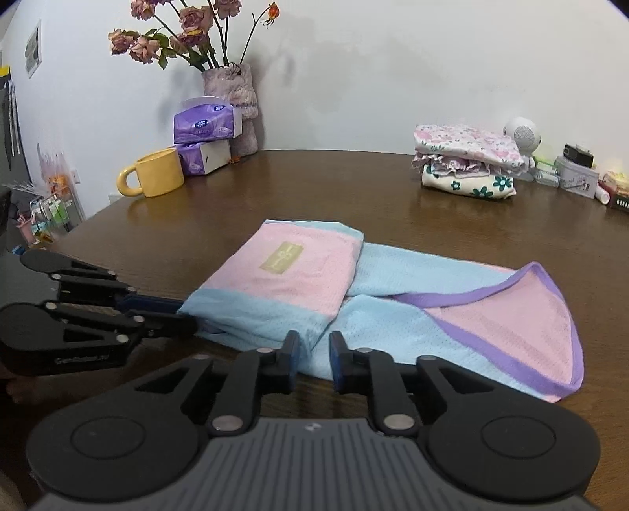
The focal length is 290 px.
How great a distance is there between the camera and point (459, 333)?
18.4cm

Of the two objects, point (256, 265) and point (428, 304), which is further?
point (256, 265)

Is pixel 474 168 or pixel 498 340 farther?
pixel 474 168

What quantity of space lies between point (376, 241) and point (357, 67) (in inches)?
19.69

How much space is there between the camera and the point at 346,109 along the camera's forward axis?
2.066ft

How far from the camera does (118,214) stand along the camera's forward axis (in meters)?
0.469

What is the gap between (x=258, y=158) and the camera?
66.1 cm

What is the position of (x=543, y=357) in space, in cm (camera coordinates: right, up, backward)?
(16.8, -6.7, -15.9)

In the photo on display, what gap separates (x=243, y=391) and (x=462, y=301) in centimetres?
20.2

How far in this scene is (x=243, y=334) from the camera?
196 millimetres

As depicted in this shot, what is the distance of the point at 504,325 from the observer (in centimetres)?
19.0

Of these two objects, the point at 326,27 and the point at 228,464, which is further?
the point at 326,27

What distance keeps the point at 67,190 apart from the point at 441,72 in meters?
1.919

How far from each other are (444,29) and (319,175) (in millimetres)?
449

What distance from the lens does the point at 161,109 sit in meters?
0.803

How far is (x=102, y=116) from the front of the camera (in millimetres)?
913

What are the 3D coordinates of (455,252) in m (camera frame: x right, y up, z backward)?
(0.147, 0.013, -0.281)

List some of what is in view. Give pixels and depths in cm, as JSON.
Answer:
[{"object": "yellow mug", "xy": [157, 173], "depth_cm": 49.6}, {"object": "small beige label", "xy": [281, 258], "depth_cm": 24.7}]
